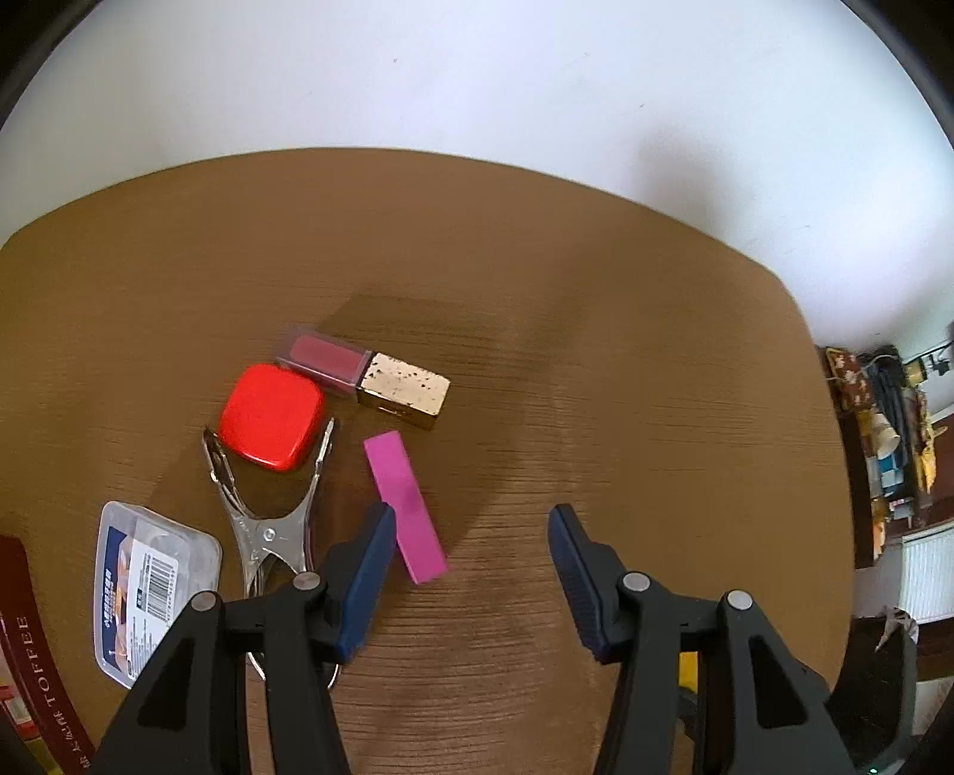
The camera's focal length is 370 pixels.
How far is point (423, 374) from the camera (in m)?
0.160
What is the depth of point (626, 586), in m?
0.071
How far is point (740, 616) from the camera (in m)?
0.055
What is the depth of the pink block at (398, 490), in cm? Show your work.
Physical size ≈ 5.9 cm
Endpoints: (378, 435), (432, 579)
Size in the image = √((432 - 378)² + (579 - 435)²) = 154 px
Depth = focal length · physical size / size in the image = 370 · 5.9 / 154 = 14.2 cm
